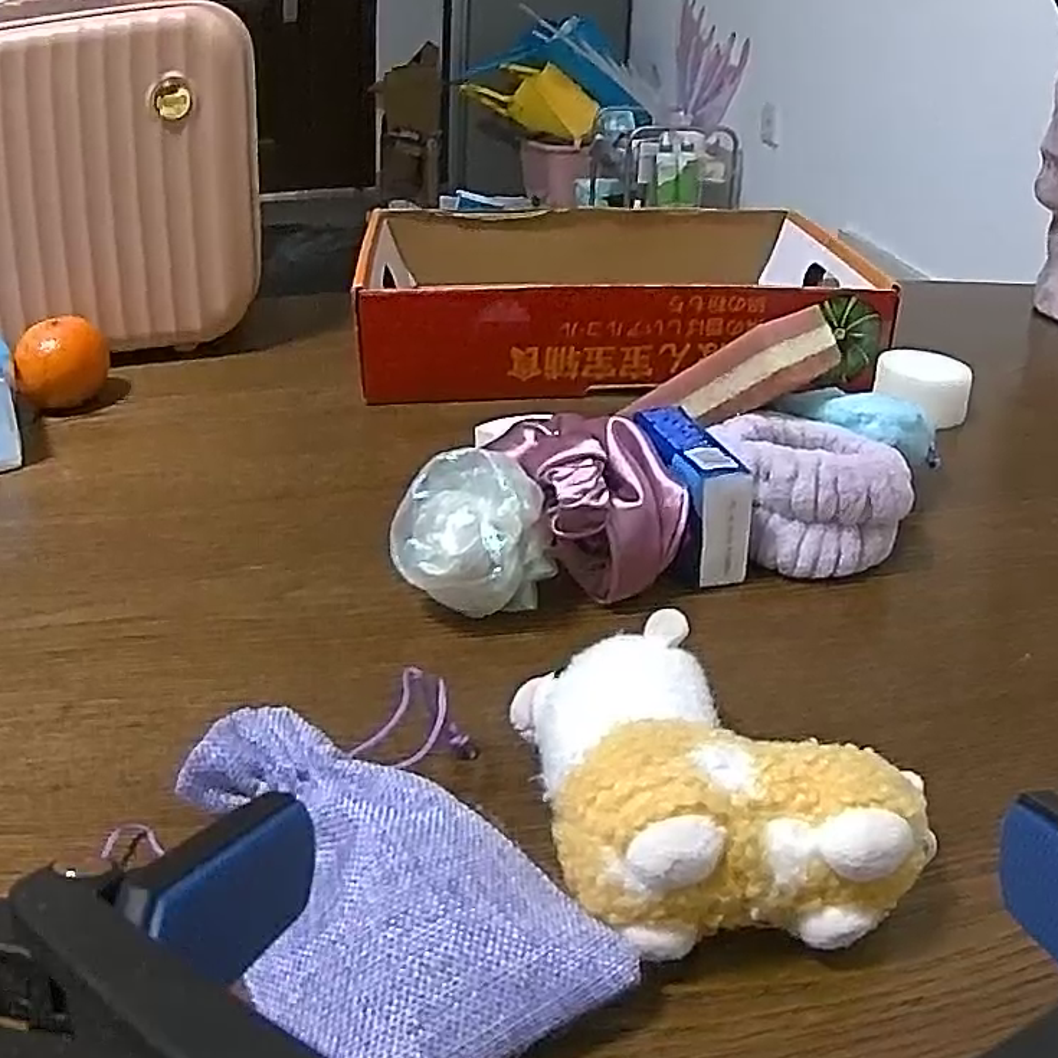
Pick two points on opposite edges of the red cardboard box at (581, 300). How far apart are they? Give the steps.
Physical span ≈ 32.2 cm
Edges: (354, 307), (897, 291)
Apparent span = √((897 − 354)² + (307 − 291)²) = 543 px
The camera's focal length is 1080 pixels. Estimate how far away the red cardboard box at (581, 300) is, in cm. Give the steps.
Distance from the camera = focal length × physical span ÷ apparent span = 1080 × 32.2 ÷ 543 = 64.0 cm
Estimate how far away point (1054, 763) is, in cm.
36.5
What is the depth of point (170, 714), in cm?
35.9
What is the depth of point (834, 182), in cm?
183.7
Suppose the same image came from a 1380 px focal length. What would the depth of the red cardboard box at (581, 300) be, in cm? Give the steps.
Distance from the camera = focal length × physical span ÷ apparent span = 1380 × 32.2 ÷ 543 = 81.8 cm
